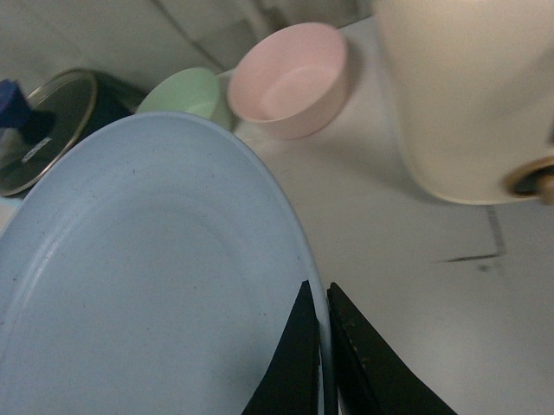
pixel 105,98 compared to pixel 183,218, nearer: pixel 183,218
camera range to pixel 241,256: 0.130 m
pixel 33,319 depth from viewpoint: 0.181 m
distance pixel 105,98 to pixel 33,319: 0.276 m
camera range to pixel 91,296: 0.170 m
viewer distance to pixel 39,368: 0.167 m
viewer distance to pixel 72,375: 0.155 m
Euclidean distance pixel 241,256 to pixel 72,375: 0.102 m
